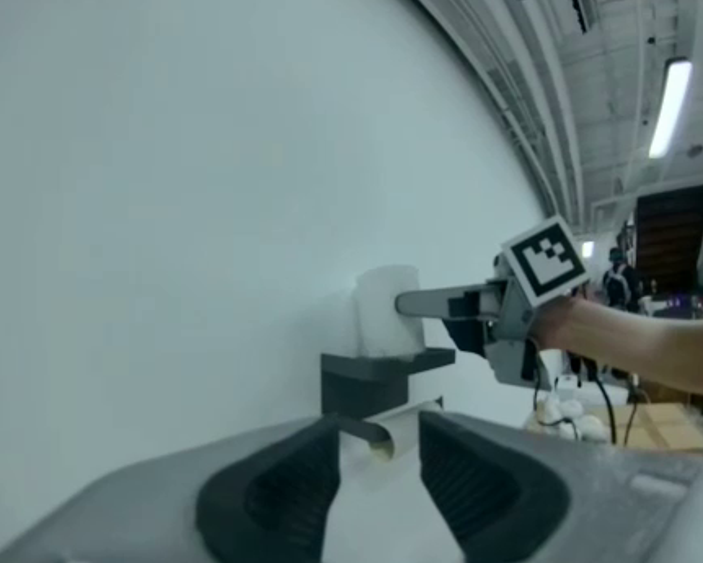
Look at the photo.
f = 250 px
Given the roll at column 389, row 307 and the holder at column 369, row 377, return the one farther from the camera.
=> the roll
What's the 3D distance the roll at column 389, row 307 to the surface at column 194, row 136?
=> 11in
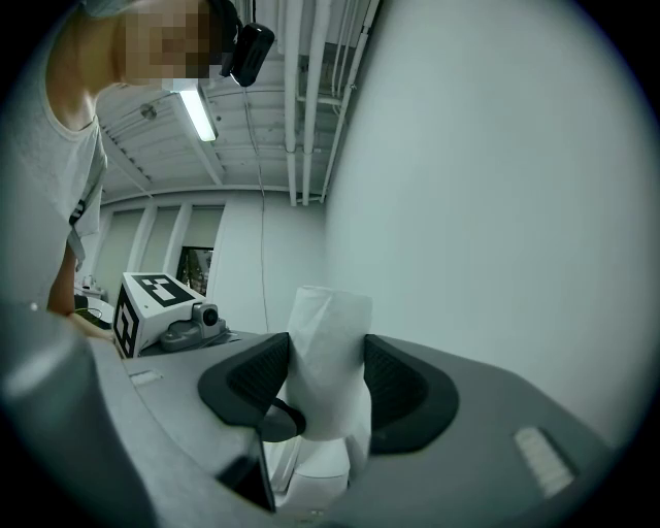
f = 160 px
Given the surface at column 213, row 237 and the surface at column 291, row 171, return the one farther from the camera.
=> the surface at column 213, row 237
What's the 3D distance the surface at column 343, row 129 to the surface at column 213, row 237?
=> 92in
